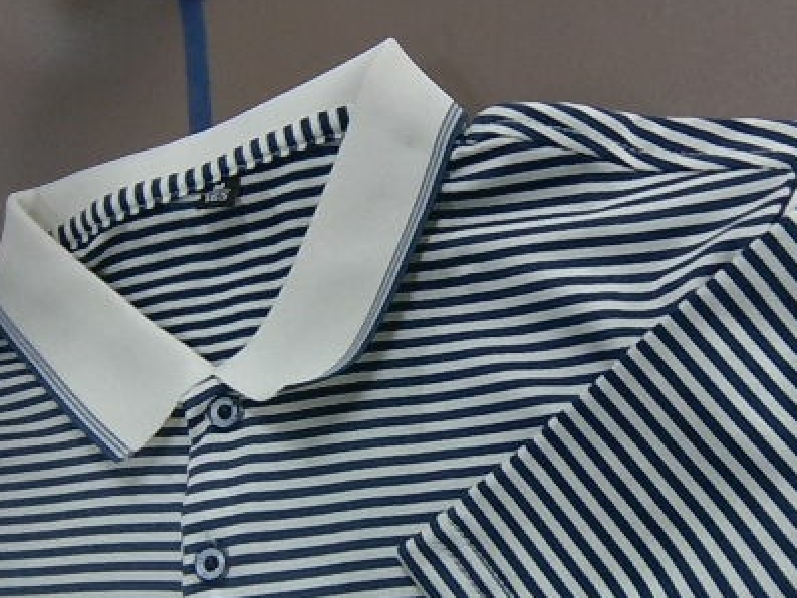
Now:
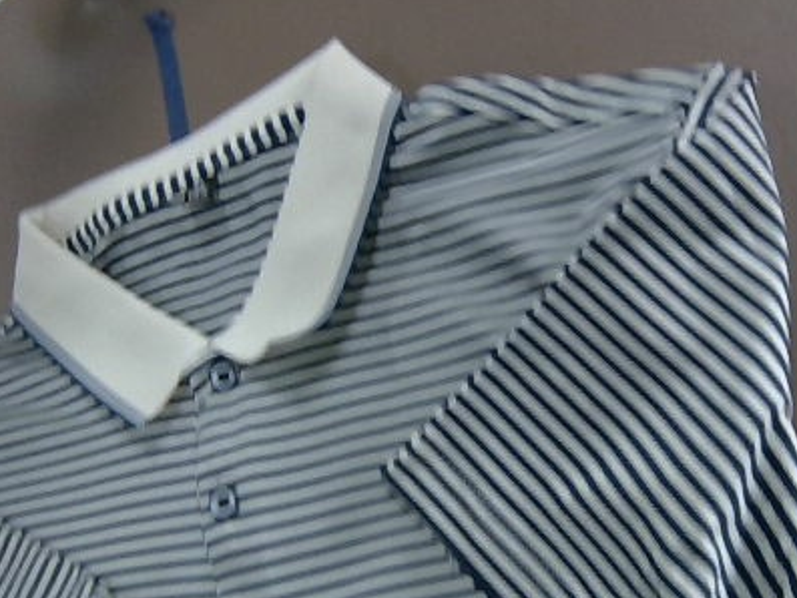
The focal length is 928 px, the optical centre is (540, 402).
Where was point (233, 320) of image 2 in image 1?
[242, 346]
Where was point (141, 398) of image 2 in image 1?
[125, 426]
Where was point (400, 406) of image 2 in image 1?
[427, 472]
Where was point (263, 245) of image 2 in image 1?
[286, 263]
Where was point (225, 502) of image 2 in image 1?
[213, 564]
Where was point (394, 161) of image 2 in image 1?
[447, 186]
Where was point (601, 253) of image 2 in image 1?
[683, 327]
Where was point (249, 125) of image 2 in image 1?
[283, 123]
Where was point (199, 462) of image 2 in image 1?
[187, 510]
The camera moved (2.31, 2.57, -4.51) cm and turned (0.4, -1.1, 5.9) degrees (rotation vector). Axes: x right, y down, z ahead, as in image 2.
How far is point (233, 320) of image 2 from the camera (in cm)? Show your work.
In image 1: (242, 346)
Lens distortion: small
Corrected for the turn = (242, 346) rotated by (-0.4, 1.1, -5.9) degrees = (258, 383)
Parallax in y = 383 − 320 = 63 px
Pixels from centre = 383 − 402 = -19 px
Depth = (focal length × move down − pixels from centre × move ahead) / parallax = (928 × 2.57 − (-19) × (-4.51)) / 63 = (2384.96 − 85.69) / 63 = 2299.27 / 63 = 36.5 cm
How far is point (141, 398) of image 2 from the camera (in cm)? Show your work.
In image 1: (125, 426)
Lens distortion: small
Corrected for the turn = (125, 426) rotated by (-0.4, 1.1, -5.9) degrees = (151, 474)
Parallax in y = 474 − 398 = 76 px
Pixels from centre = 474 − 402 = 72 px
Depth = (focal length × move down − pixels from centre × move ahead) / parallax = (928 × 2.57 − 72 × (-4.51)) / 76 = (2384.96 − (-324.72)) / 76 = 2709.68 / 76 = 35.7 cm
